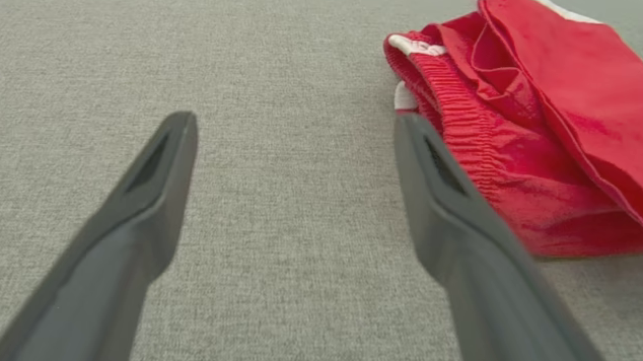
The garment at column 605, row 140 sits 20.2 centimetres from the camera.
Measured from the camera, the farther of point column 415, row 178 and point column 292, row 254 is point column 292, row 254.
The image puts point column 505, row 314 at a depth of 7.0 centimetres.
When point column 469, row 311 and point column 138, row 102 are compared by distance to the camera, the closer is point column 469, row 311.
When point column 121, row 131 and point column 498, row 109 are compared by distance to the camera, the closer is point column 498, row 109.
The distance separating point column 121, row 131 and the garment at column 605, row 140 is roughly 22.1 centimetres.
